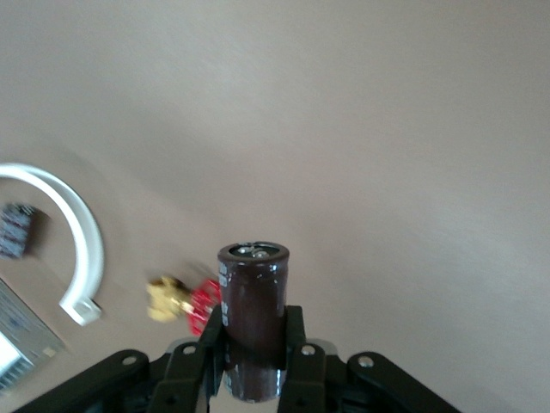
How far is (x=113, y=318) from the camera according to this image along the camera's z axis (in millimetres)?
345

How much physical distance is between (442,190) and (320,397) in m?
0.253

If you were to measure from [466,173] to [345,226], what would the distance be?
4.44 inches

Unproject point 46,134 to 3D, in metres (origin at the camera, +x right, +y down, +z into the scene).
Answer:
(-0.221, -0.072, 0.316)

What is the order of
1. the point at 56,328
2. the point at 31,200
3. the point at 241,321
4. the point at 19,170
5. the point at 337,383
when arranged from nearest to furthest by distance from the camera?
the point at 337,383 → the point at 241,321 → the point at 19,170 → the point at 31,200 → the point at 56,328

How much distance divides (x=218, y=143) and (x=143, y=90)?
0.083 m

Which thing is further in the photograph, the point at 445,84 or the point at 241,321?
the point at 445,84

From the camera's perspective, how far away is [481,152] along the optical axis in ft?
0.927

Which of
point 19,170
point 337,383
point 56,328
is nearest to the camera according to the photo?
point 337,383

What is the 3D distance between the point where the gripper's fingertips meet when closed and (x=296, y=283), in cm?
15.7

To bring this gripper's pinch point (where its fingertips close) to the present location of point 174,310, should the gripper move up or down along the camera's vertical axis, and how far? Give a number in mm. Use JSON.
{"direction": "down", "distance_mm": 31}

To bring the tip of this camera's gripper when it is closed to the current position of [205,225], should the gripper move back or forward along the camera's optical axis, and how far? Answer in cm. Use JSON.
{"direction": "forward", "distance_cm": 15.3}

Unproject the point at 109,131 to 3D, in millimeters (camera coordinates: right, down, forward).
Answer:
(-157, -74, 310)

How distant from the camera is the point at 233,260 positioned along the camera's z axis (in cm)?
12.5

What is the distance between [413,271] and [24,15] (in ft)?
1.386

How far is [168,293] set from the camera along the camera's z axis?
31.0 centimetres

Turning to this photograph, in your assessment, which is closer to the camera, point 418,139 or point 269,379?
point 269,379

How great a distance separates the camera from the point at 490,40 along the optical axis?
0.267 metres

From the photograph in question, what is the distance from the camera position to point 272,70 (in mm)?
287

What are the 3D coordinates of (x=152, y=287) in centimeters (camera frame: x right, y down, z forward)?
(-11.7, 7.2, 31.0)

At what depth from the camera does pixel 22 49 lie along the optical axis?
304mm

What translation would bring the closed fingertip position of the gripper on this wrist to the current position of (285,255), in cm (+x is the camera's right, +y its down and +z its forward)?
(1.3, -4.4, -3.2)

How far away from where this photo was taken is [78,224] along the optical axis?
1.000 feet

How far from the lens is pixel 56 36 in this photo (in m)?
0.299

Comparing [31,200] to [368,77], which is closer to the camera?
[368,77]

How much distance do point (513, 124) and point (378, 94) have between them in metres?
0.115

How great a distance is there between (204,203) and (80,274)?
5.38 inches
